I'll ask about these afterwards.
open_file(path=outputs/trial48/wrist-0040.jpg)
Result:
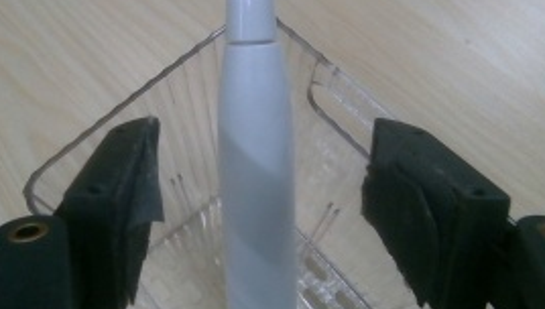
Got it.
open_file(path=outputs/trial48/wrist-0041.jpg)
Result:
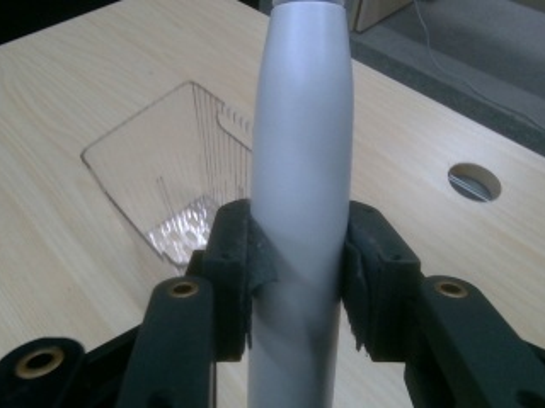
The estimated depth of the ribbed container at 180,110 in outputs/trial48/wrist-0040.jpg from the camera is 147 mm.
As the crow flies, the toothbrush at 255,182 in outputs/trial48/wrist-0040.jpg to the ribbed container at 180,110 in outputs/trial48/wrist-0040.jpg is 39 mm.
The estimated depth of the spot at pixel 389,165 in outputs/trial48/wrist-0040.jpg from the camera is 93 mm.
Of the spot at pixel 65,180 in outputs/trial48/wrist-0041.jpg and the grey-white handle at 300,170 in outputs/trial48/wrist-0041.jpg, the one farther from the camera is the spot at pixel 65,180 in outputs/trial48/wrist-0041.jpg.
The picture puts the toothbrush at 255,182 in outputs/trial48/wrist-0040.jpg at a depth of 130 mm.
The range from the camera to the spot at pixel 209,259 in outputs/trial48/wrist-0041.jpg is 72 mm.
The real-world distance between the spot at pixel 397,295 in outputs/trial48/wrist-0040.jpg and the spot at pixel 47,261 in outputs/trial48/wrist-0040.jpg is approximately 190 mm.
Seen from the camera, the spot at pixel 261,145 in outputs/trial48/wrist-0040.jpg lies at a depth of 127 mm.
